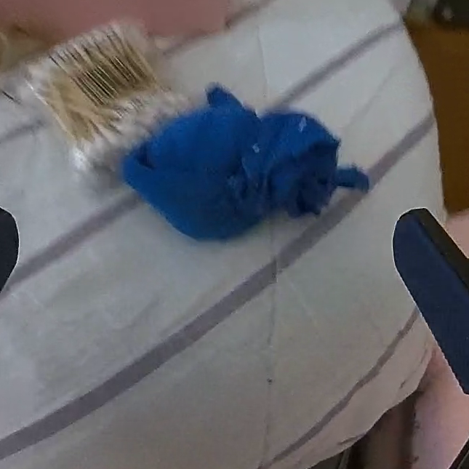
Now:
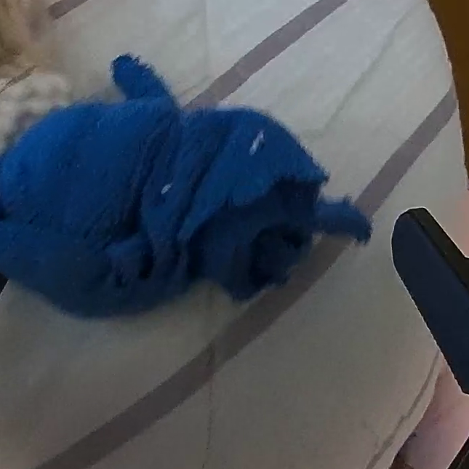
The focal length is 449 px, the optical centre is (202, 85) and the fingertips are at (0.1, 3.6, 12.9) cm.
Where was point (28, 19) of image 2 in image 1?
[148, 59]
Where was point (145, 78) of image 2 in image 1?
[229, 100]
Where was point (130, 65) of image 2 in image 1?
[219, 92]
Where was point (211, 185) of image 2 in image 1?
[280, 145]
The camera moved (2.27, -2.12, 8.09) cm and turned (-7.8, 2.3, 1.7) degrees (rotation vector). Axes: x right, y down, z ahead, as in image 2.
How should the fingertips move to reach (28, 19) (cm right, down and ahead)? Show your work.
Match in image 1: (148, 59)
Lens distortion: too large to triangulate
Depth by eye ≈ 14.7 cm
Right of the camera ≈ -6.1 cm
Down from the camera ≈ -2.3 cm
Offset = (right, down, depth) - fingertips = (-6.1, -2.3, 14.7) - (0.1, 3.6, 12.9) = (-6.2, -5.9, 1.8) cm
Between the fingers? no
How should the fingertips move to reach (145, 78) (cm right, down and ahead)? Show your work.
Match in image 1: (229, 100)
Lens distortion: small
With the camera's turn undone = (229, 100) rotated by (7.8, -2.3, -1.7) degrees = (211, 38)
Shift in x = 211 - 145 = 66 px
Pixels from centre = 211 - 202 = 9 px
Depth = (focal length * move right - pixels from centre * move ahead) / shift = (449 * 2.27 - 9 * 8.09) / 66 = (1019.23 - 72.81) / 66 = 946.42 / 66 = 14.3 cm
Right of the camera = (x - centre x) * depth / focal length = (145 - 202) * 14.3 / 449 = -1.8 cm
Down from the camera = (y - centre y) * depth / focal length = (78 - 85) * 14.3 / 449 = -0.2 cm
Offset = (right, down, depth) - fingertips = (-1.8, -0.2, 14.3) - (0.1, 3.6, 12.9) = (-1.9, -3.8, 1.4) cm
Between the fingers? no
